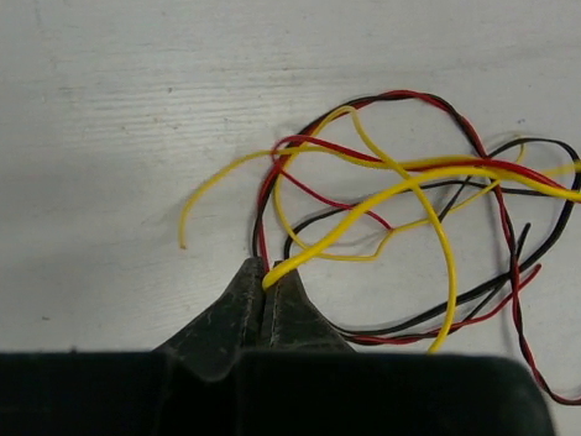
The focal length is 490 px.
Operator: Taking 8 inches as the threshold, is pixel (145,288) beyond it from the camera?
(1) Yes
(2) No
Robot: 1
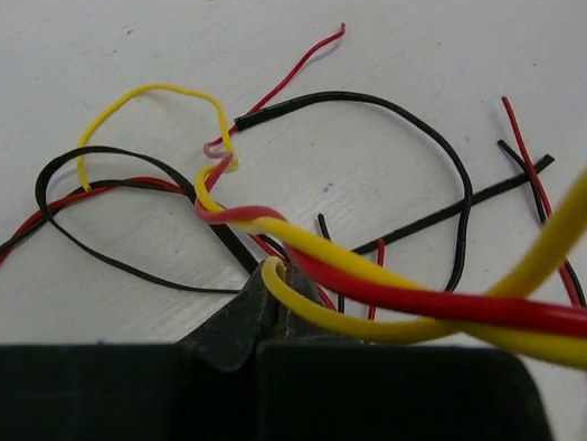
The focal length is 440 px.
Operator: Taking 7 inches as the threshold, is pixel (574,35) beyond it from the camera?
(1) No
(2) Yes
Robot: 2
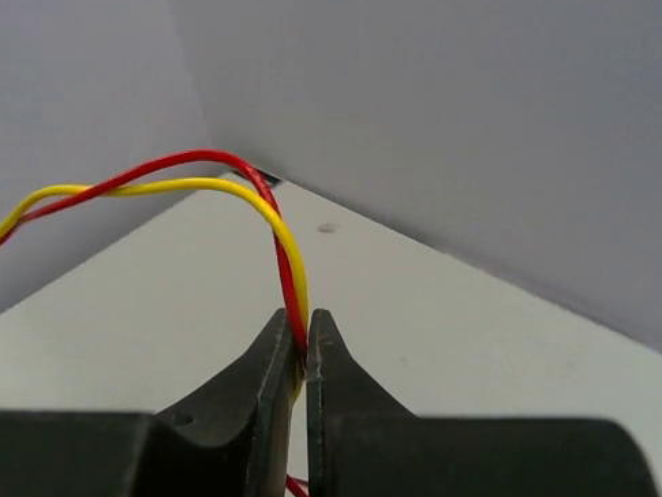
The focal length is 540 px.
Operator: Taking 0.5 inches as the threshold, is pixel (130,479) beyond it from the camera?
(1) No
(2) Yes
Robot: 2
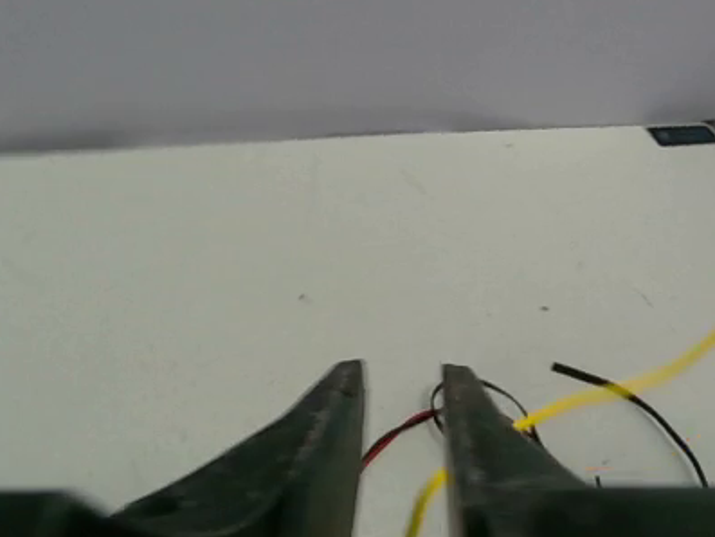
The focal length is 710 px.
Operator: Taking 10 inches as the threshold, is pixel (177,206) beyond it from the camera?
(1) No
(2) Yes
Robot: 2
